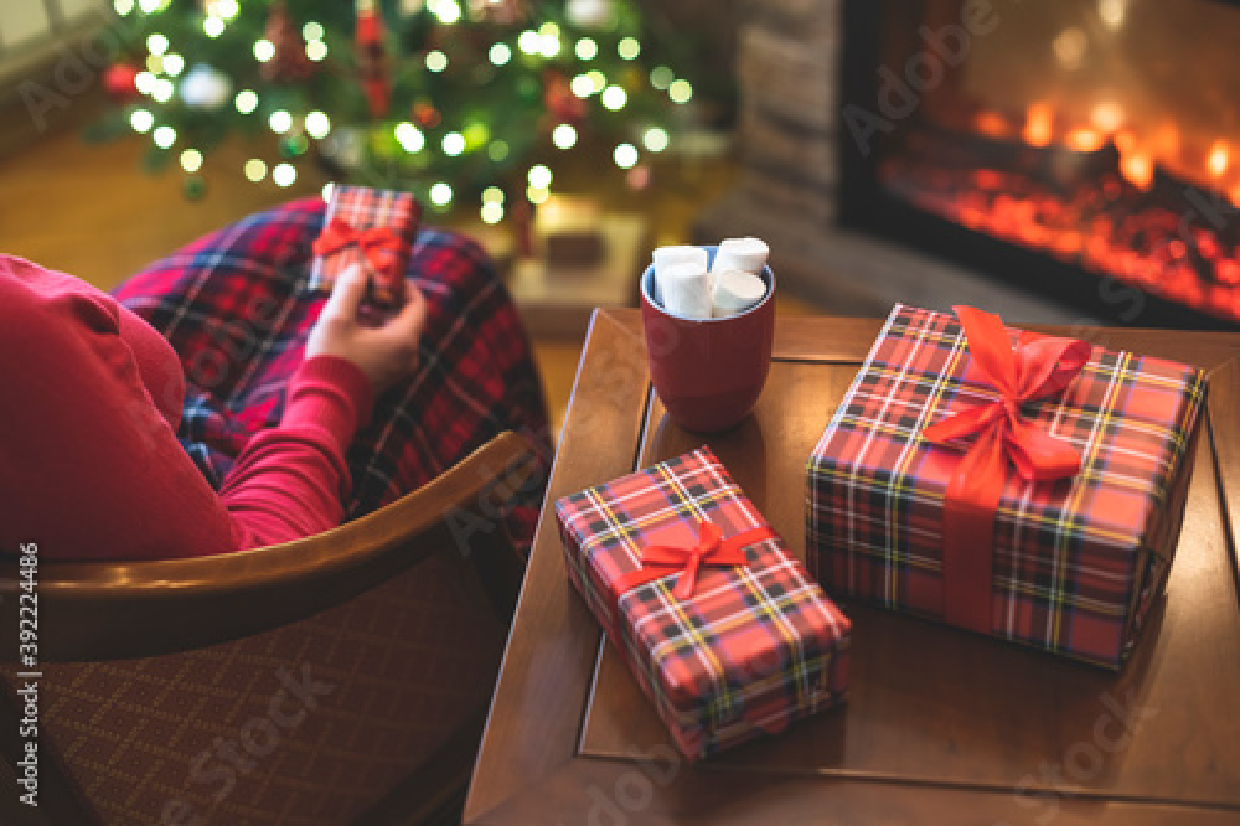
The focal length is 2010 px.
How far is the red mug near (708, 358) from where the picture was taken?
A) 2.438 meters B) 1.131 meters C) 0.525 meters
B)
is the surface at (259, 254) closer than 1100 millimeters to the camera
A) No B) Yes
A)
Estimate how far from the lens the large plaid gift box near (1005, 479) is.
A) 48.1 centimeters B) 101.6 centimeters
B)
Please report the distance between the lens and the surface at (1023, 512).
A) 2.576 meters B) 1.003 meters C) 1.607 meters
B)
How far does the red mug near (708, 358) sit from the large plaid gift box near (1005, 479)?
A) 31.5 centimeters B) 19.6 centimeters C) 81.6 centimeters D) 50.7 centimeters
B)
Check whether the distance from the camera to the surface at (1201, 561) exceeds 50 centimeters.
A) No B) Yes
B)
